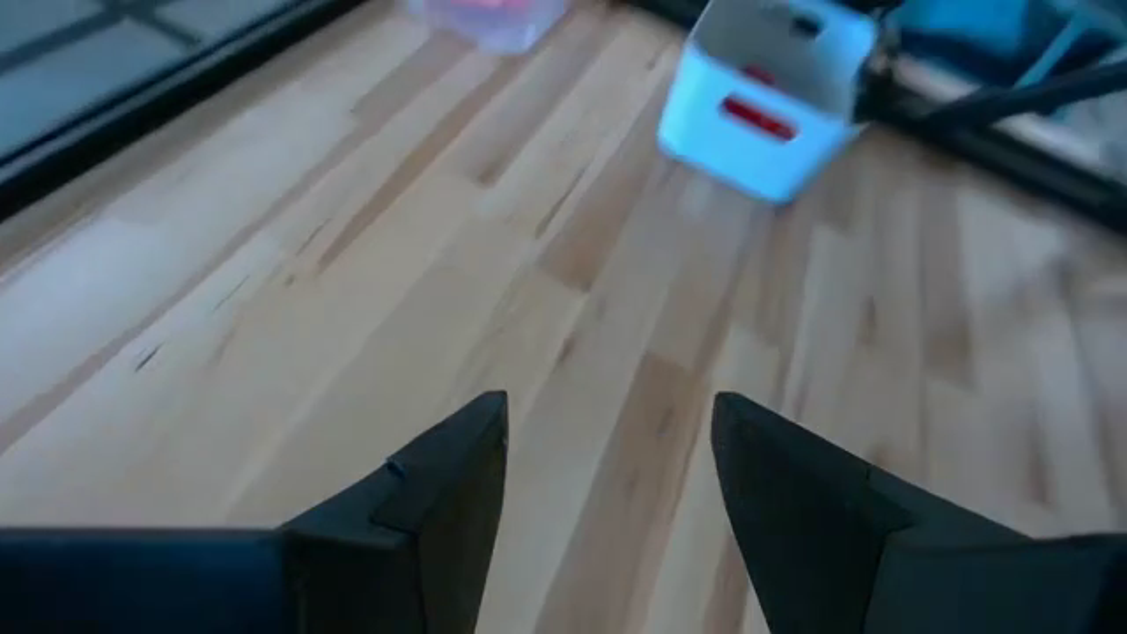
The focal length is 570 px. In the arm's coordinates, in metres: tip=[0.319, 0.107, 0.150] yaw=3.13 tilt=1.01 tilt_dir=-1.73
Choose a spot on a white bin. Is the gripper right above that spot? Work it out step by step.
White bin: pixel (758, 117)
Spot straight below the gripper: (500, 600)
Error right in the picture ≈ 0.153 m
Error up in the picture ≈ 0.310 m
Picture right, in the arm's axes = (cos(yaw), sin(yaw)) = (cos(3.13), sin(3.13)) = (-1.000, 0.012)
Picture up, in the arm's axes = (-sin(yaw), cos(yaw)) = (-0.012, -1.000)
Move = error right · picture right + error up · picture up = 0.153 · (-1.000, 0.012) + 0.310 · (-0.012, -1.000) = (-0.157, -0.308) m
New position = tip + move = (0.319, 0.107) + (-0.157, -0.308) = (0.162, -0.201) m
Distance to move = √((-0.157)² + (-0.308)²) = 0.346 m
Lined up (within 0.02 m)? 0.346 ≥ 0.02, so no
